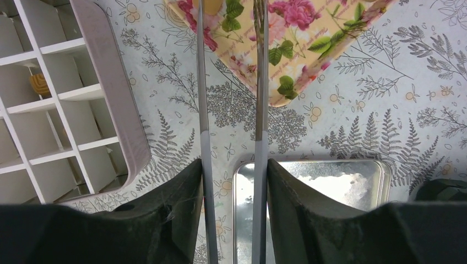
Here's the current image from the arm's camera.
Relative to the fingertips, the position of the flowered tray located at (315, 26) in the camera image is higher.
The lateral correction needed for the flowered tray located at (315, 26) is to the right.
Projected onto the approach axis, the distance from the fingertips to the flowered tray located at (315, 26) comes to 6.3 inches.
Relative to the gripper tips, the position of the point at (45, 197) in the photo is lower.
